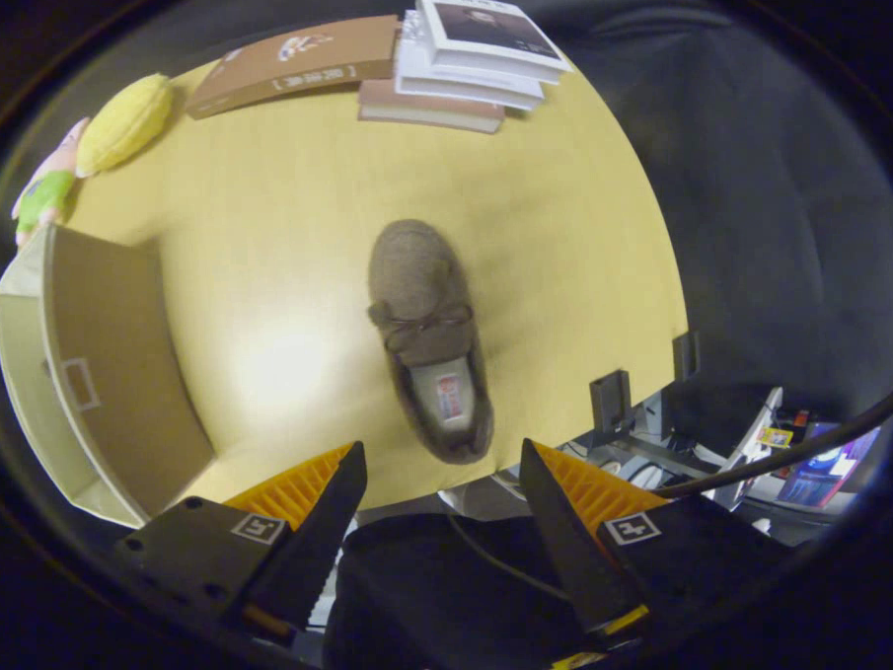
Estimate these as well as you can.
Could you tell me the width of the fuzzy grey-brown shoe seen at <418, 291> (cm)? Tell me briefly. About 7.1 cm across.
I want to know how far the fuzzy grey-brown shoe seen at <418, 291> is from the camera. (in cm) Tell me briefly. 24.5 cm, roughly.
